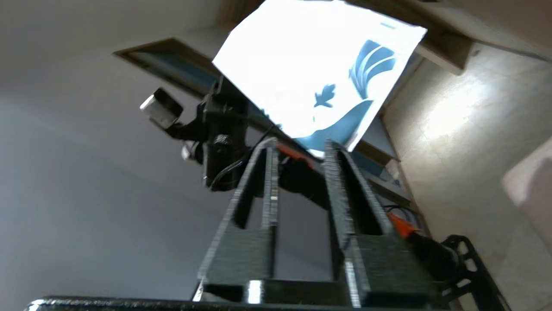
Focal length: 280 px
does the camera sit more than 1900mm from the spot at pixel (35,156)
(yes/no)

no

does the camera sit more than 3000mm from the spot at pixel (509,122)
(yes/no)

no

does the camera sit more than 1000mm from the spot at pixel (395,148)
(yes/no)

yes

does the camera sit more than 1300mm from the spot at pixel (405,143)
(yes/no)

yes

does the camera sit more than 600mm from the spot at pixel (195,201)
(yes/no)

yes

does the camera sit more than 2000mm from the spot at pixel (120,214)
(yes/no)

no

